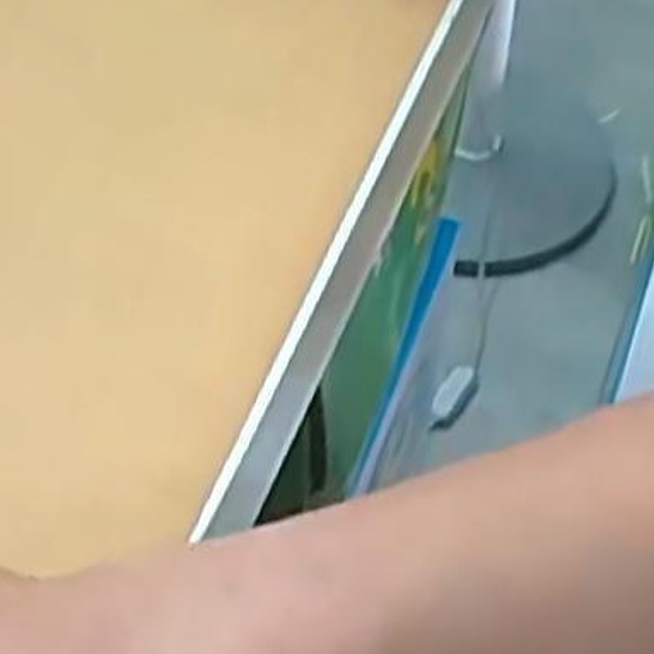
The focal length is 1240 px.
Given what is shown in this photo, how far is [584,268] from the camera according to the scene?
1.18 meters

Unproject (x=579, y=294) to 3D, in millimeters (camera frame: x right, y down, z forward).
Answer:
(236, -30, 1155)

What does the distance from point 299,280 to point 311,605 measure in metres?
0.20

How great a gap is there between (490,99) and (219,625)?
1044mm

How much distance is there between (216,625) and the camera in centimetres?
25.3

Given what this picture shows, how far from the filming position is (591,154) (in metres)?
1.24

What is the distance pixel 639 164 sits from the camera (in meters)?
1.24

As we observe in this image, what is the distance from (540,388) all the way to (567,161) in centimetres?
26.6

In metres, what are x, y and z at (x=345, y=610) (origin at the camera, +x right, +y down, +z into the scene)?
(0.004, 0.059, 0.259)

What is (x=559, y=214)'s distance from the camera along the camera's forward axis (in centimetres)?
121.2

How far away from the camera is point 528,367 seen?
3.643 ft

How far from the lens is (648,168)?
48.91 inches

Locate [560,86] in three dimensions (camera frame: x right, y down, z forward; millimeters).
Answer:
(241, -246, 1273)

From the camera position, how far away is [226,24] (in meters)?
0.46

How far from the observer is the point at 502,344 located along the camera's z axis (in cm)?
112.2

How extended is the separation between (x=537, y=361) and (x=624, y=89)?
33.6 centimetres

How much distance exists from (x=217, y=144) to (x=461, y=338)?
70.7cm
